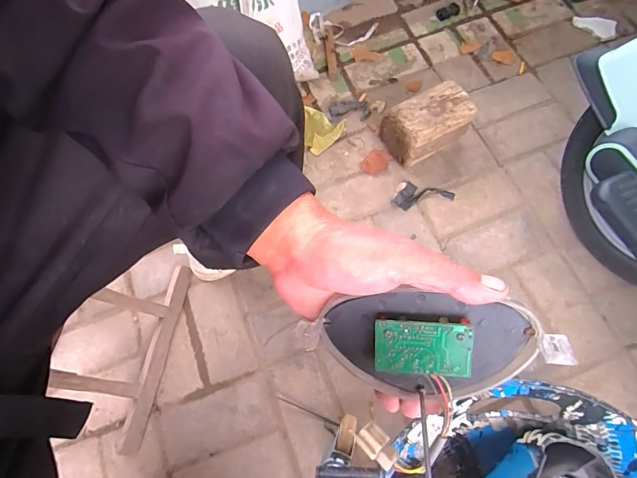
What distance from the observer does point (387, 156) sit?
83.4 centimetres

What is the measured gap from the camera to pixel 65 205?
30.1cm

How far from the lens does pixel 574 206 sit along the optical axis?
70.5 cm

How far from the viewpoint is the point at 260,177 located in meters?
0.232

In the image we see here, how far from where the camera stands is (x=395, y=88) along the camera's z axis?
90.5 centimetres

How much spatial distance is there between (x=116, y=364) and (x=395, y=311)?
0.656m

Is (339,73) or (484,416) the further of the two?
(339,73)

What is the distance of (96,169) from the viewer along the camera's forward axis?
30.7 centimetres

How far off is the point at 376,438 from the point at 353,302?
0.359ft

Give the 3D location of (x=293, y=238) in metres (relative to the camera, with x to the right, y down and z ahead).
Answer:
(-0.016, -0.001, 0.237)

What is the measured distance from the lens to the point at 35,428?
1.027ft

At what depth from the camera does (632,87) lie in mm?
691

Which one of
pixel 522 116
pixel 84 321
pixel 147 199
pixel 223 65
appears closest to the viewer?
pixel 223 65

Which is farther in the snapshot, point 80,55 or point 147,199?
point 147,199

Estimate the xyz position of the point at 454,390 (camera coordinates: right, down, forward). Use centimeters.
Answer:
(9.1, 10.1, 25.2)

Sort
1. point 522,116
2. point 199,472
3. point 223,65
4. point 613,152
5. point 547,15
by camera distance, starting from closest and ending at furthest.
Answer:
1. point 223,65
2. point 613,152
3. point 199,472
4. point 522,116
5. point 547,15

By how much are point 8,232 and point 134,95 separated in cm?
15.8

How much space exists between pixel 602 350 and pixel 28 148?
0.859 meters

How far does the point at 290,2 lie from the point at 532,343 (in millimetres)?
845

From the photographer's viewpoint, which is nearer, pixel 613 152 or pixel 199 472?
pixel 613 152

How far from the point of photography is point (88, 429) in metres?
0.667

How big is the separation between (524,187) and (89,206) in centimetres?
79.7

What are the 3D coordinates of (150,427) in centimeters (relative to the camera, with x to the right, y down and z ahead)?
(-29.4, 32.9, 65.7)
